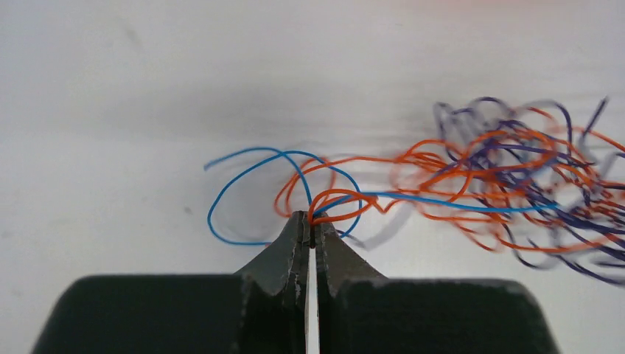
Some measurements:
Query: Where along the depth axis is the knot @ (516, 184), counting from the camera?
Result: approx. 8 in
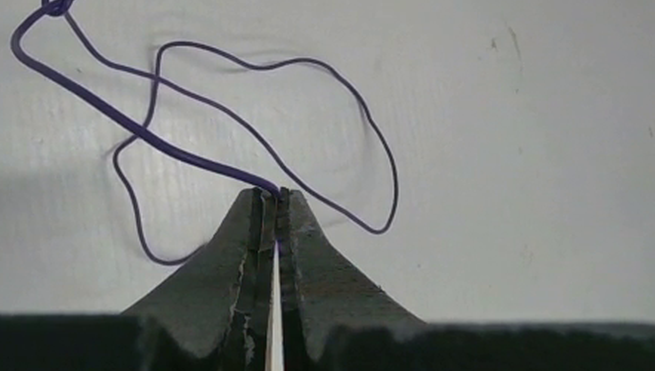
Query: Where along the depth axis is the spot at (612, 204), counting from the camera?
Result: approx. 16 in
